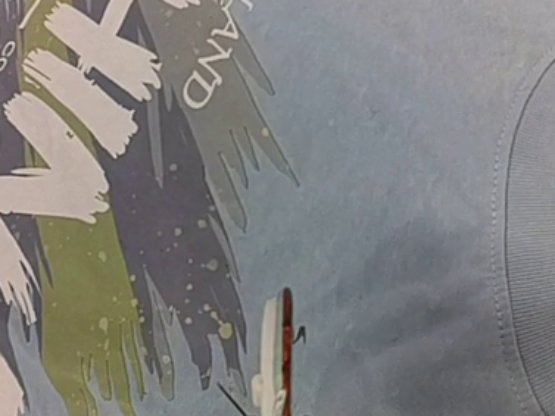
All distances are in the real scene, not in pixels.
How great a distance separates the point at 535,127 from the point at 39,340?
0.657 ft

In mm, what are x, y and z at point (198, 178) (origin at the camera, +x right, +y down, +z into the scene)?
(-29, -11, 183)

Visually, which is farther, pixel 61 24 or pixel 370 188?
pixel 61 24

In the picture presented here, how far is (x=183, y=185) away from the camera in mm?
185

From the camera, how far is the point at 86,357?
175 mm

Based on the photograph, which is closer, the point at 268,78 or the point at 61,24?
the point at 268,78

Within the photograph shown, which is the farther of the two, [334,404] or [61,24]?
[61,24]

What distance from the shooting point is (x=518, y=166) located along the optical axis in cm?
14.3

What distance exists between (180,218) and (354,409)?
90 mm

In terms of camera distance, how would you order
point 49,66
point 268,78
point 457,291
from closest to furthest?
point 457,291
point 268,78
point 49,66

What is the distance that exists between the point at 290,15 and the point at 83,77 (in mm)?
107

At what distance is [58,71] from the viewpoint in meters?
0.238

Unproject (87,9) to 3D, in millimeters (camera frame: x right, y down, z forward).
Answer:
(-104, -108, 247)

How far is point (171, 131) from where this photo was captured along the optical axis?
195mm

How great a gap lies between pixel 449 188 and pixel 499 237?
2.2 centimetres

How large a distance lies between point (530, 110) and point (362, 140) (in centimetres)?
5.7

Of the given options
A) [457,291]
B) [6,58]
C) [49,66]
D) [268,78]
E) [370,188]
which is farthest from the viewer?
[6,58]

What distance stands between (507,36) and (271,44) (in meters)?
0.091

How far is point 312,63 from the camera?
18.3cm

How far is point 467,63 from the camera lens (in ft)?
0.527

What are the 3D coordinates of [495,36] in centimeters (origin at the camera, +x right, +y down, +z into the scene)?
(7.8, -6.0, 16.0)

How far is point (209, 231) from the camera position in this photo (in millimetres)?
174

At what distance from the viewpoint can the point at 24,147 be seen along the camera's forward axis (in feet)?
0.747
